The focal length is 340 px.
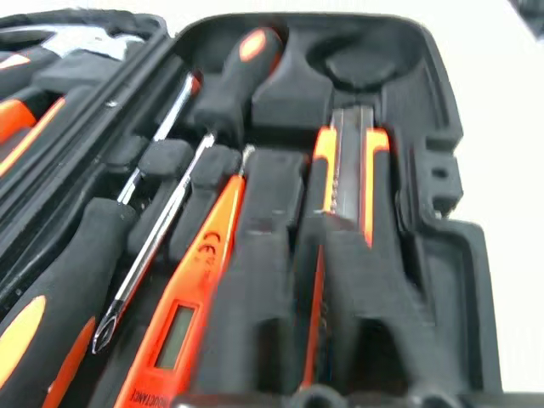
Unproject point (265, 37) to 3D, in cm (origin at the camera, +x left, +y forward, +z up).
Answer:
(0.3, 18.7, 9.3)

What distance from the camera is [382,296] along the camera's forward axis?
67 mm

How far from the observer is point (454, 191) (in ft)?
0.341

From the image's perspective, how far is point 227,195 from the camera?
120 mm

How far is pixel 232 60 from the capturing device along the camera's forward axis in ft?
0.564

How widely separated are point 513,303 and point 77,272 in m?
0.138

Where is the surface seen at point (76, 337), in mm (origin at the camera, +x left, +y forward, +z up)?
(57, 97, -39)

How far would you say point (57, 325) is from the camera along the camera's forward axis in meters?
0.094

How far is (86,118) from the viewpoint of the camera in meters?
0.146

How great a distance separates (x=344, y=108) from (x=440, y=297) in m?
0.097

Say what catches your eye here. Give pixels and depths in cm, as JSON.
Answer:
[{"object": "slim orange tester pen", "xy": [191, 320], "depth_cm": 9.3}]

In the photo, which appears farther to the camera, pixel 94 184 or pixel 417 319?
pixel 94 184

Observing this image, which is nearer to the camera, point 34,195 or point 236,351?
point 236,351

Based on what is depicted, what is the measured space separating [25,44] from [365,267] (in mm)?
263

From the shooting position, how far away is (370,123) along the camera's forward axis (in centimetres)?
13.0

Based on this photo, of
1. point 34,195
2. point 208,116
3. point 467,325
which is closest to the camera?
point 467,325

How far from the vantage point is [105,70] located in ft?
0.588

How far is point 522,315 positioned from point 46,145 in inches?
7.13
